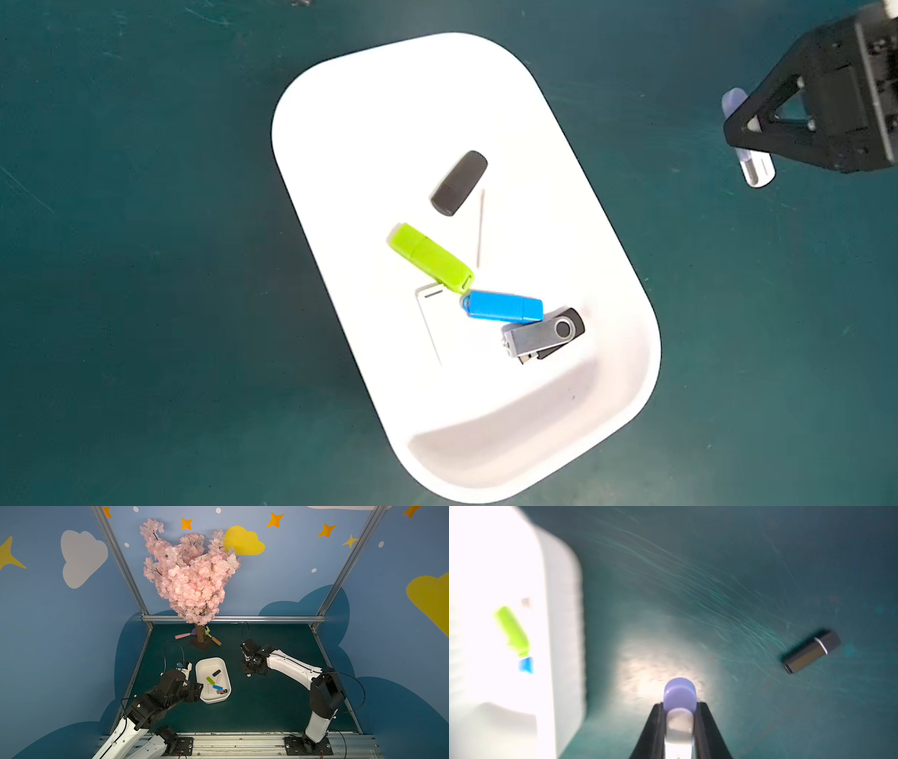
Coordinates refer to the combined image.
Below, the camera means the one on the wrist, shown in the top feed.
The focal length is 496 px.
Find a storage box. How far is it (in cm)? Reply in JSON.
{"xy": [284, 139], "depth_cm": 25.7}
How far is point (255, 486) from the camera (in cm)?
26.3
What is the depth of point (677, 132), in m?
0.41
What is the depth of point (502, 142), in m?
0.35
